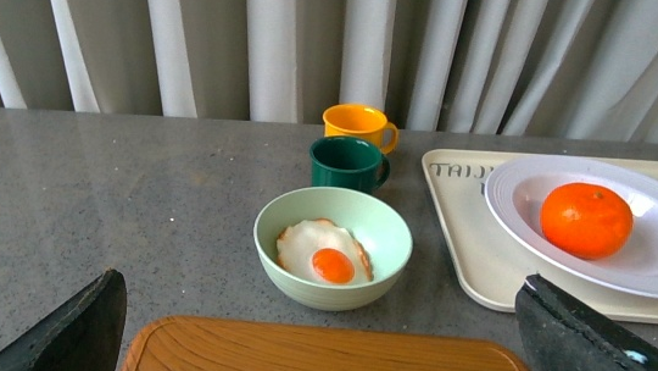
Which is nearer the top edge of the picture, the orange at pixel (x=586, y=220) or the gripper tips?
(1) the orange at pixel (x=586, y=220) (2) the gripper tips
(1)
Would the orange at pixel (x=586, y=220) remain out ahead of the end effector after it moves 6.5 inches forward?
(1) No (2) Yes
(2)
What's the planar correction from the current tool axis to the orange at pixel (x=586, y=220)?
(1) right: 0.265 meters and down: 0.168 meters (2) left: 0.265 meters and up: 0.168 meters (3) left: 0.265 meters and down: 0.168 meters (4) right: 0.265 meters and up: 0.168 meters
(1)
